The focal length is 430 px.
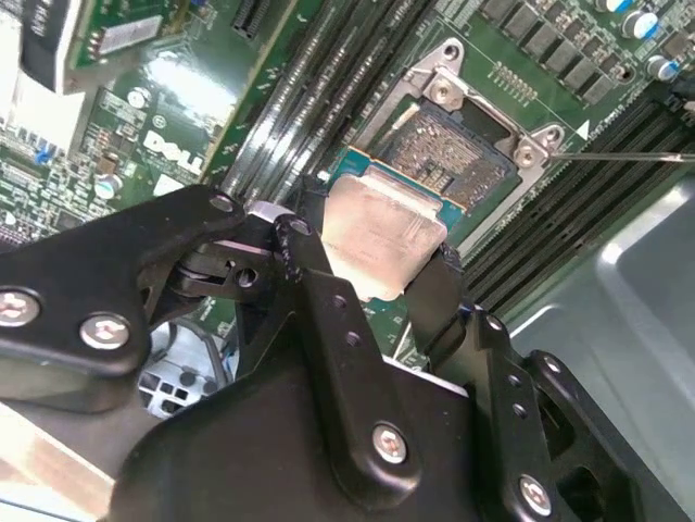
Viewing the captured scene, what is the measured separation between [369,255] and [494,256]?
0.309 ft

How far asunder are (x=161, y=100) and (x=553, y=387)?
172mm

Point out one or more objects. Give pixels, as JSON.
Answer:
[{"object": "thin metal rod", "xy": [619, 156]}]

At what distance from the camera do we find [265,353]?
94mm

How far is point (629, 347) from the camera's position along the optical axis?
0.176 meters

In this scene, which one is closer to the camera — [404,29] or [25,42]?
[25,42]

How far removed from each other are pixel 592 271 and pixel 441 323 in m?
0.124

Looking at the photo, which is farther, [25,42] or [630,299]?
[630,299]

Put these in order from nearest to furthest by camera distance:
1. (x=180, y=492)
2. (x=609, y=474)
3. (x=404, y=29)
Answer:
1. (x=180, y=492)
2. (x=609, y=474)
3. (x=404, y=29)

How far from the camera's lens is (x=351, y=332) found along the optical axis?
0.080m

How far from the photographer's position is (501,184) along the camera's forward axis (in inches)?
7.46

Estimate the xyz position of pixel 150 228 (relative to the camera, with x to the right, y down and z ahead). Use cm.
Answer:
(-3.8, -0.6, 8.4)

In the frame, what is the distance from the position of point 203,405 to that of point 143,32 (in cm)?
11.5

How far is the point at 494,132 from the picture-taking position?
0.177 m

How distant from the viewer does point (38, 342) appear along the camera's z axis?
2.12 inches

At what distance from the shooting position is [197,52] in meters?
0.163

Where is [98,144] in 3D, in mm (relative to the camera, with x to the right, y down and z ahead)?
(-107, -50, 184)

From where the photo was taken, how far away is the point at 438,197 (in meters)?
0.142
